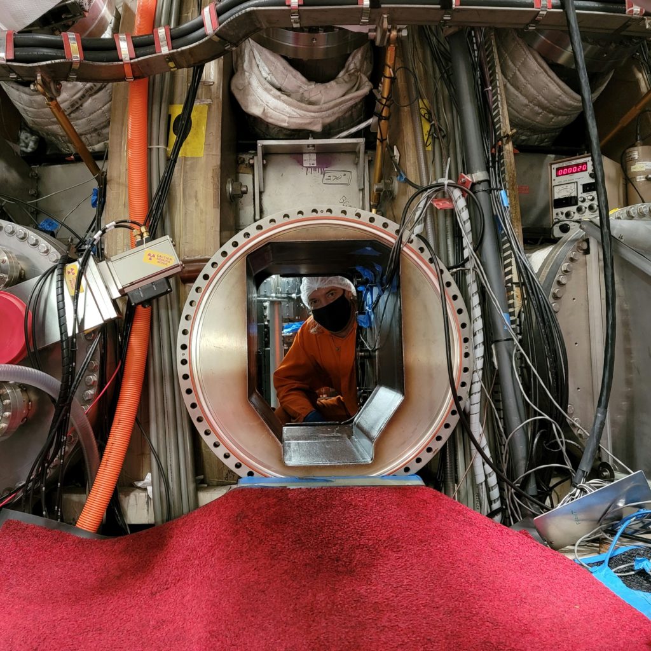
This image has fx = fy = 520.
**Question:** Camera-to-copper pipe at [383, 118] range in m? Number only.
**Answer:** 1.60

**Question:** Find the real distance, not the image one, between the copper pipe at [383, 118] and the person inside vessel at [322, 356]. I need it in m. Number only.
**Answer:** 1.30

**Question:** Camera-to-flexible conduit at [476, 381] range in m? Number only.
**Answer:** 1.39

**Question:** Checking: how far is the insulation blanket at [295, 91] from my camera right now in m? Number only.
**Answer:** 1.69

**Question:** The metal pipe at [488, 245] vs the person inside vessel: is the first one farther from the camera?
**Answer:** No.

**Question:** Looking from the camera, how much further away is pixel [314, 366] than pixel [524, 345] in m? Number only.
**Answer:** 1.19

